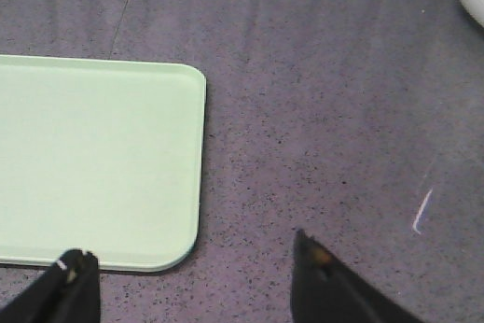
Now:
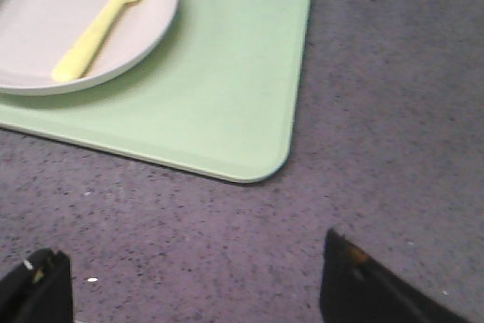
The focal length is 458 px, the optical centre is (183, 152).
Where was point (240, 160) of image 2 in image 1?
[153, 249]
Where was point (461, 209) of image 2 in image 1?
[367, 263]
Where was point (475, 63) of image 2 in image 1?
[356, 133]
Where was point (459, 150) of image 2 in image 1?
[355, 209]
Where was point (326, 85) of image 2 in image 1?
[229, 169]
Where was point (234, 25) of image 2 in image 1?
[139, 129]
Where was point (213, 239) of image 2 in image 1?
out of view
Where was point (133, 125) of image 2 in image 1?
[45, 232]
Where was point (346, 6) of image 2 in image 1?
[238, 101]
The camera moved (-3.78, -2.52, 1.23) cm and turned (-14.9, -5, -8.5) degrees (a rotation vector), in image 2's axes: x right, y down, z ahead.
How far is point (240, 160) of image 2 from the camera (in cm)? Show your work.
In image 1: (153, 249)
Lens distortion: small
Corrected for the turn = (153, 249) rotated by (14.9, 5, 8.5) degrees = (188, 126)
Parallax in x = 188 - 240 = -52 px
Pixels from centre = 188 - 183 = 5 px
Depth = (focal length * move right - pixels from centre * move ahead) / parallax = (458 * (-3.78) - 5 * 1.23) / (-52) = (-1731.24 - 6.15) / (-52) = -1737.39 / (-52) = 33.4 cm
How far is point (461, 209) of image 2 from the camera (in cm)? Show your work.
In image 1: (367, 263)
Lens distortion: small
Corrected for the turn = (367, 263) rotated by (14.9, 5, 8.5) degrees = (398, 173)
Parallax in x = 398 - 461 = -63 px
Pixels from centre = 398 - 183 = 215 px
Depth = (focal length * move right - pixels from centre * move ahead) / parallax = (458 * (-3.78) - 215 * 1.23) / (-63) = (-1731.24 - 264.45) / (-63) = -1995.69 / (-63) = 31.7 cm
